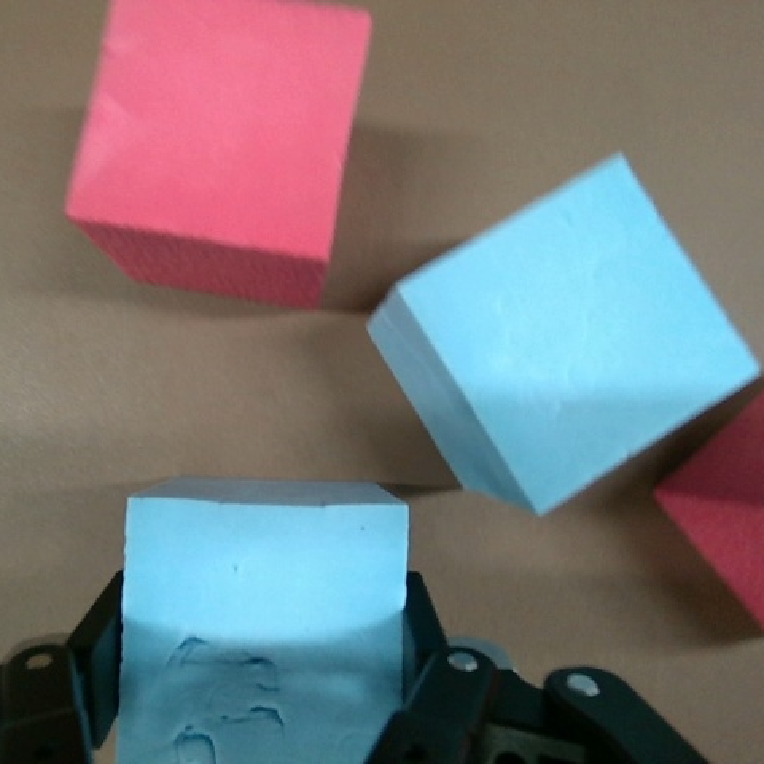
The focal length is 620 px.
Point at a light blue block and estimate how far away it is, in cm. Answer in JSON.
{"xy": [561, 341], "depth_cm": 13.3}
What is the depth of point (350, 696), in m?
0.13
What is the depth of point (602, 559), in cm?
19.2
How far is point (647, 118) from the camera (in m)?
0.20
